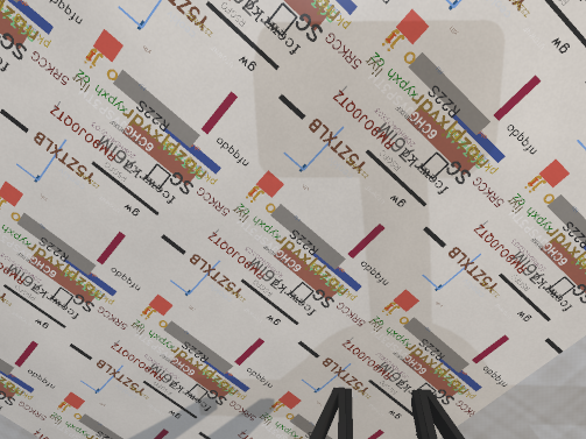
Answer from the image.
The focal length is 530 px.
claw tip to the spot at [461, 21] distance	3.8 inches
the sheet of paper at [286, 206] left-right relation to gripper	Left
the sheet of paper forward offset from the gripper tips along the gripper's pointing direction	1.7 inches
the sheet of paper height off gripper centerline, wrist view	1.4 inches up
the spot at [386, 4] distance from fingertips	3.9 inches
